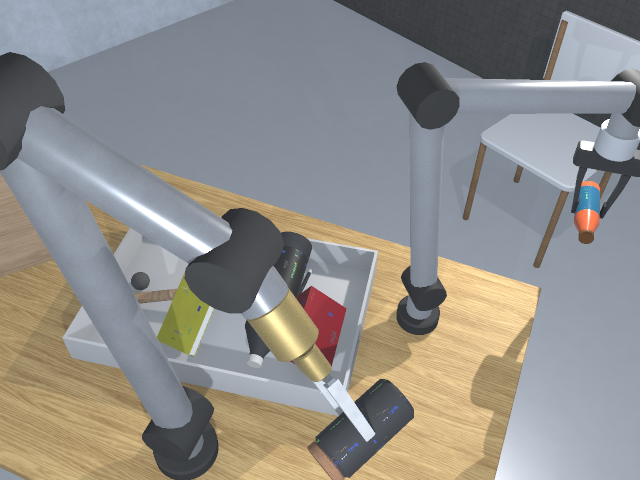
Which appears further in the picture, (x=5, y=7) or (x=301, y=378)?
(x=5, y=7)

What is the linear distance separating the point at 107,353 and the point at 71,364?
0.105 metres

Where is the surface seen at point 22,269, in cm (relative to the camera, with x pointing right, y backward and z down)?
(-72.5, -156.5, 7.2)

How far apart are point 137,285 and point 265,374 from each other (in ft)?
1.244

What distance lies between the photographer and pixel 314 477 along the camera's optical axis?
3.997 feet

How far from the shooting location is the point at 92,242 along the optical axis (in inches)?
33.02

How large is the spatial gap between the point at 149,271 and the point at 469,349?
0.777 meters

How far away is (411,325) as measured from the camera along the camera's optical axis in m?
1.423

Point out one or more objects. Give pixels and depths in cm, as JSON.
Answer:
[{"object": "jar", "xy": [347, 440], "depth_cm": 89.2}, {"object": "book", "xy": [185, 321], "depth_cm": 136.5}]

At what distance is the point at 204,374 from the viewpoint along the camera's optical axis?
131.1cm

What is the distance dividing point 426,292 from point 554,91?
477mm

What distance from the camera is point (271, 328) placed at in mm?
826

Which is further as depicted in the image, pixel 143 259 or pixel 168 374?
pixel 143 259

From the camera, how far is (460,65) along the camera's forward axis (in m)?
3.755

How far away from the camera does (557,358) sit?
2387mm

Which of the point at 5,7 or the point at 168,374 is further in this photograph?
the point at 5,7

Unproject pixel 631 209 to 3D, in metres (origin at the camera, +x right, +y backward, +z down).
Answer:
(1.427, -2.941, -0.140)

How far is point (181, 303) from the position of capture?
4.576ft
